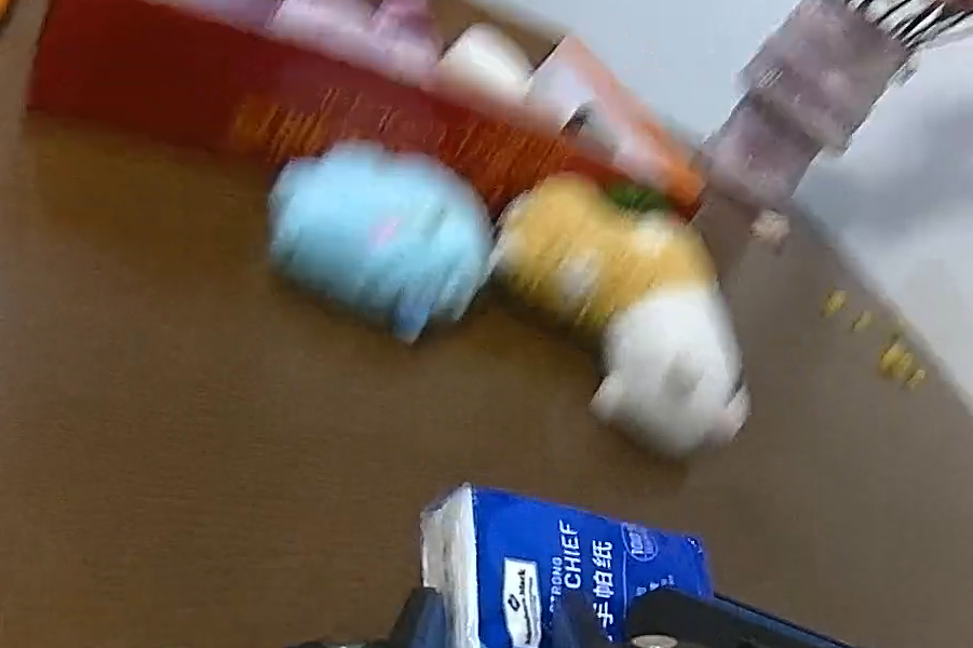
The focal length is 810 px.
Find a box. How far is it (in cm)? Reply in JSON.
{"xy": [167, 72], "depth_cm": 28.4}
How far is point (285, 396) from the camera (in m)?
0.25
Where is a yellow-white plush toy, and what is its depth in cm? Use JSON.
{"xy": [635, 277], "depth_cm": 34.5}
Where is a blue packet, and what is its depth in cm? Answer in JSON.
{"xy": [503, 559], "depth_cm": 15.7}
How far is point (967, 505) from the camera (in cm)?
52.5
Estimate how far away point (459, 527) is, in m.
0.16
